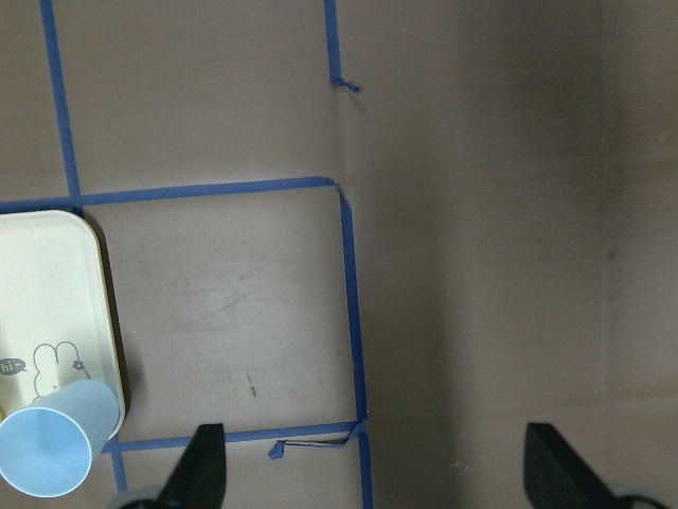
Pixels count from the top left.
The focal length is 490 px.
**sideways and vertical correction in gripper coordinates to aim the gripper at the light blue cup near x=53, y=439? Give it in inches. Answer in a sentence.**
In the gripper's own frame, pointing the fingers straight at the light blue cup near x=53, y=439 calls for a shift of 10.8 in left and 5.4 in down.

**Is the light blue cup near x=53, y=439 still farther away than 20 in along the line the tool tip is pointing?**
No

